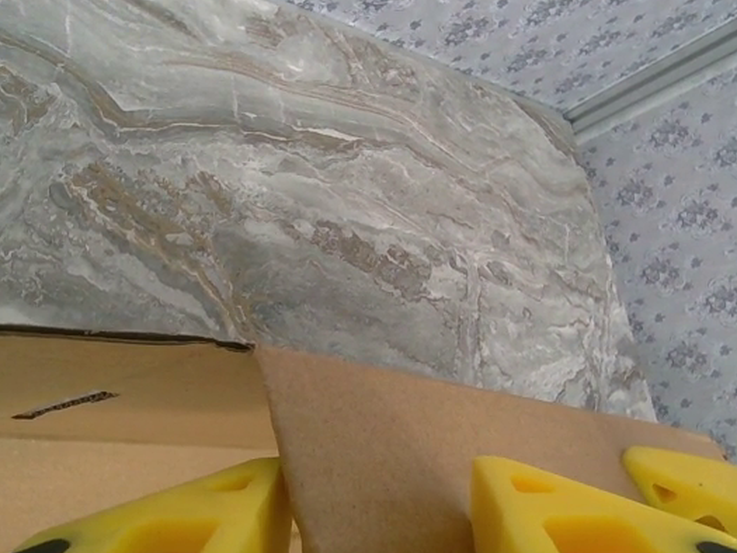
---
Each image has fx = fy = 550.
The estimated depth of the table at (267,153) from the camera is 39.0 centimetres.
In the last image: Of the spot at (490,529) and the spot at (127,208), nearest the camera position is the spot at (490,529).
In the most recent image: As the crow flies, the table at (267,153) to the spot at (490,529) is 34.8 centimetres.
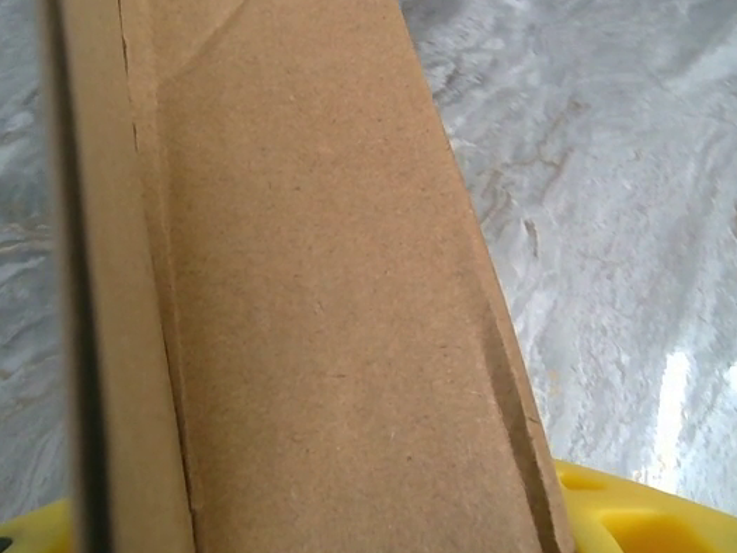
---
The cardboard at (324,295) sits 7.6 centimetres from the camera.
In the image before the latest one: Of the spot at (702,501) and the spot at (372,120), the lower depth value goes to the spot at (702,501).
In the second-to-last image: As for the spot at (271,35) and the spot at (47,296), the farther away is the spot at (271,35).
